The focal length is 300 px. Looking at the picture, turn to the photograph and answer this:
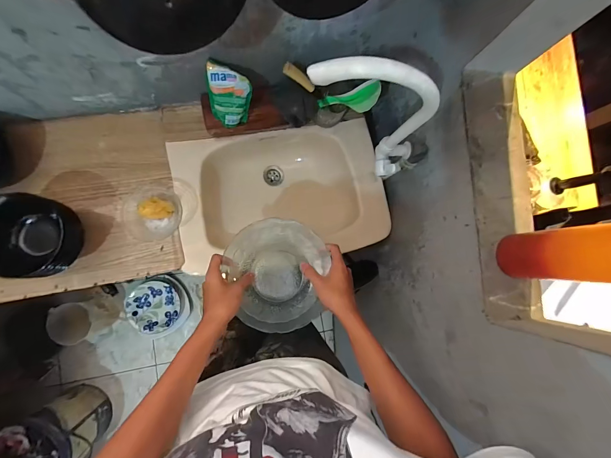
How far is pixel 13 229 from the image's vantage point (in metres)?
0.573

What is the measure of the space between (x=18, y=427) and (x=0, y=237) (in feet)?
3.015

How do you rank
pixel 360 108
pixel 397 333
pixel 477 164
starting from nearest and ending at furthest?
pixel 477 164 → pixel 360 108 → pixel 397 333

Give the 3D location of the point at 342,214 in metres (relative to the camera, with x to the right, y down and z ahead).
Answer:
(0.111, -0.043, 0.883)

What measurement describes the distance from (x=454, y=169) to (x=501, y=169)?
6.9 cm

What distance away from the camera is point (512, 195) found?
0.475 meters

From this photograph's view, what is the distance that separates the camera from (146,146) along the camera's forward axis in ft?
2.295

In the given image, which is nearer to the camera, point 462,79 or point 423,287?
point 462,79

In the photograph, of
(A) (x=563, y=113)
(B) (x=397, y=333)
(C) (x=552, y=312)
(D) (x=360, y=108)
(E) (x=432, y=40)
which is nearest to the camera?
(E) (x=432, y=40)

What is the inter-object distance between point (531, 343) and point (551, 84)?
37.90 inches

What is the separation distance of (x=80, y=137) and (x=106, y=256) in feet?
0.918

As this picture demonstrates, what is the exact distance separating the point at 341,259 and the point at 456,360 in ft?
0.872

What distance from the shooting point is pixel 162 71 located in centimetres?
58.8

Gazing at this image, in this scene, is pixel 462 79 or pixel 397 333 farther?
pixel 397 333

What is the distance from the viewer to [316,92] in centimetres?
66.2

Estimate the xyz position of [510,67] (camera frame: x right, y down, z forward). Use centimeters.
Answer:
(33.8, -26.7, 48.9)

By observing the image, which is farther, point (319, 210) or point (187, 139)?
point (319, 210)

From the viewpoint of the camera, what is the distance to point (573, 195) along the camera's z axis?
0.931m

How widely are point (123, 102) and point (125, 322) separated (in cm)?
111.4

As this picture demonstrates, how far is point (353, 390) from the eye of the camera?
0.514 m

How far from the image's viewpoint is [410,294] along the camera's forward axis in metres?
0.680

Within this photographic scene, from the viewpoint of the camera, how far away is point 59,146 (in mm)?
673

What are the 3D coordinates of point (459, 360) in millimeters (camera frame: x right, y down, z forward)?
(264, 224, 506)
